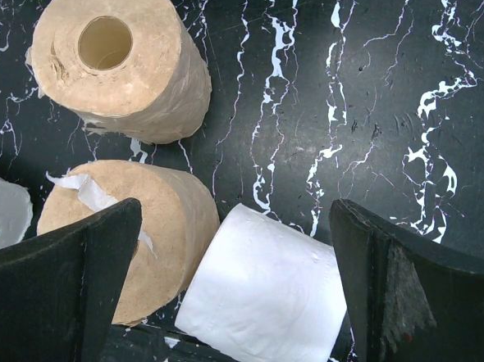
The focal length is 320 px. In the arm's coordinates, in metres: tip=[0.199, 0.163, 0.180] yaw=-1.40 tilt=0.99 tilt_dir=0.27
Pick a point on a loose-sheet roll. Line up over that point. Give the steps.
Loose-sheet roll: at (263, 300)
Where the gripper would land: (264, 202)
Gap right in the picture ≈ 0.007 m
Gap up in the picture ≈ -0.063 m
Picture right, in the arm's axes = (cos(yaw), sin(yaw)) = (cos(-1.40), sin(-1.40)) = (0.170, -0.985)
Picture up, in the arm's axes = (-sin(yaw), cos(yaw)) = (0.985, 0.170)
Move = gap right × picture right + gap up × picture up = 0.007 × (0.170, -0.985) + (-0.063) × (0.985, 0.170) = (-0.061, -0.018) m
Target = tip + move = (0.199, 0.163) + (-0.061, -0.018) = (0.138, 0.145) m
Distance to move = √((-0.061)² + (-0.018)²) = 0.064 m
Lined up to begin with (within 0.02 m)? 0.064 ≥ 0.02, so no
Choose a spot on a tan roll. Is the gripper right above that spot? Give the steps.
Tan roll: at (180, 212)
Where the gripper would land: (264, 202)
Gap right in the picture ≈ -0.048 m
Gap up in the picture ≈ -0.006 m
Picture right, in the arm's axes = (cos(yaw), sin(yaw)) = (cos(-1.40), sin(-1.40)) = (0.170, -0.985)
Picture up, in the arm's axes = (-sin(yaw), cos(yaw)) = (0.985, 0.170)
Move = gap right × picture right + gap up × picture up = -0.048 × (0.170, -0.985) + (-0.006) × (0.985, 0.170) = (-0.014, 0.046) m
Target = tip + move = (0.199, 0.163) + (-0.014, 0.046) = (0.185, 0.209) m
Distance to move = √((-0.014)² + 0.046²) = 0.048 m
Lined up (within 0.02 m)? 0.048 ≥ 0.02, so no
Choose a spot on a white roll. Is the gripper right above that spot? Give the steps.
White roll: at (10, 204)
Where the gripper would land: (264, 202)
Gap right in the picture ≈ -0.236 m
Gap up in the picture ≈ -0.003 m
Picture right, in the arm's axes = (cos(yaw), sin(yaw)) = (cos(-1.40), sin(-1.40)) = (0.170, -0.985)
Picture up, in the arm's axes = (-sin(yaw), cos(yaw)) = (0.985, 0.170)
Move = gap right × picture right + gap up × picture up = -0.236 × (0.170, -0.985) + (-0.003) × (0.985, 0.170) = (-0.043, 0.232) m
Target = tip + move = (0.199, 0.163) + (-0.043, 0.232) = (0.156, 0.395) m
Distance to move = √((-0.043)² + 0.232²) = 0.236 m
Lined up (within 0.02 m)? 0.236 ≥ 0.02, so no
